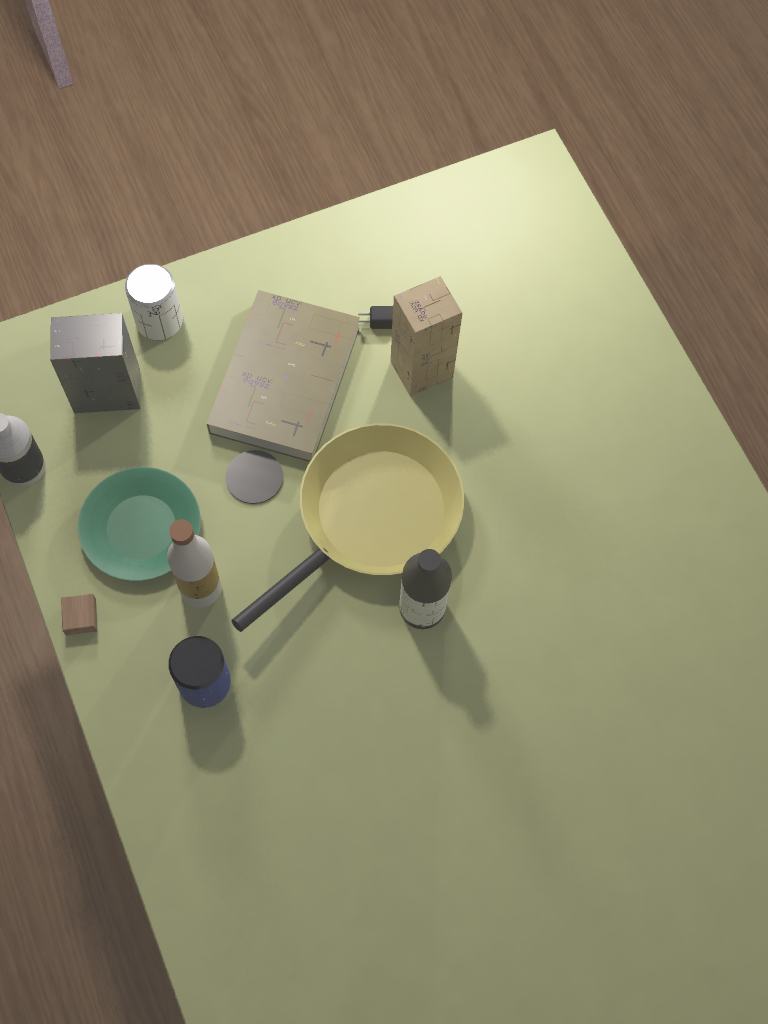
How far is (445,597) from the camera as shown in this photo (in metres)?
1.782

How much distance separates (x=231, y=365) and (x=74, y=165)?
1.349m

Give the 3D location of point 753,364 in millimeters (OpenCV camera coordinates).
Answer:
(828, -330, 2928)

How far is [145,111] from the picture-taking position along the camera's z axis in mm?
3156

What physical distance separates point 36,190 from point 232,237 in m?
0.480

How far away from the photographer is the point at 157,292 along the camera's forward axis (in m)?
1.950

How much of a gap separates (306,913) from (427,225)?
1092 mm

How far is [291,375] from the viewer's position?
6.521ft

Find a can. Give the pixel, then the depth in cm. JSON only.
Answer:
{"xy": [199, 671], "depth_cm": 173.4}

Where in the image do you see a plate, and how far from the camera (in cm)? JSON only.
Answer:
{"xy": [135, 521], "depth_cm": 192.6}

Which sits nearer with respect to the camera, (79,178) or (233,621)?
(233,621)

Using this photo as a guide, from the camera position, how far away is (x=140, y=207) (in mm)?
3053

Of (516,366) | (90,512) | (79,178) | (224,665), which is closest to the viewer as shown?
(224,665)

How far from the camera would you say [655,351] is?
6.741ft

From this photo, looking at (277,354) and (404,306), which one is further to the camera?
(277,354)

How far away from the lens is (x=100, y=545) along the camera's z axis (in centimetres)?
190.4

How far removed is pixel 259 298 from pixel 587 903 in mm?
1016

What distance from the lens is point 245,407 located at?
196.6 cm

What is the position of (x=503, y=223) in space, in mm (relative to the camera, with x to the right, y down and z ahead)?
(196, -472, 2139)
